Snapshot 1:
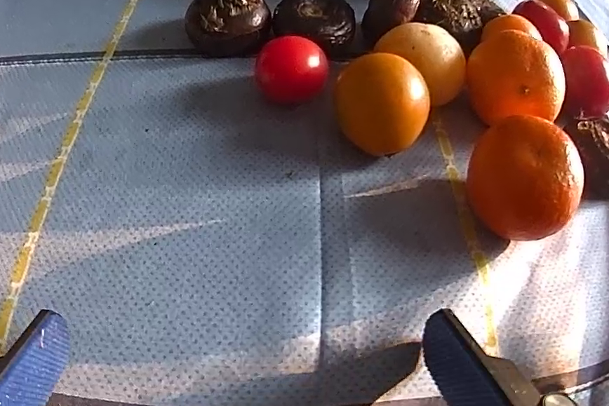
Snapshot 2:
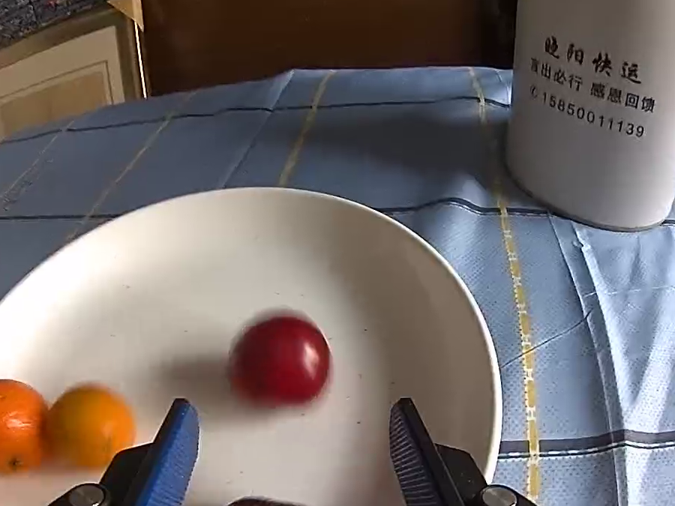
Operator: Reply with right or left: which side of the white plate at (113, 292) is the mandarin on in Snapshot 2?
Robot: left
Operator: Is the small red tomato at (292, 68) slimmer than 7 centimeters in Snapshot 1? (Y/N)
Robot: Y.
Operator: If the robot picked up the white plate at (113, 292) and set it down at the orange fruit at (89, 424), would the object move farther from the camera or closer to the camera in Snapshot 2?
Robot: closer
